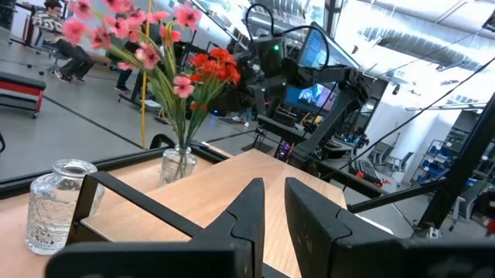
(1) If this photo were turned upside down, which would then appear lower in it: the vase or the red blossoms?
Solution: the red blossoms
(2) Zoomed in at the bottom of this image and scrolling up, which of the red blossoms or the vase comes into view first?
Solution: the vase
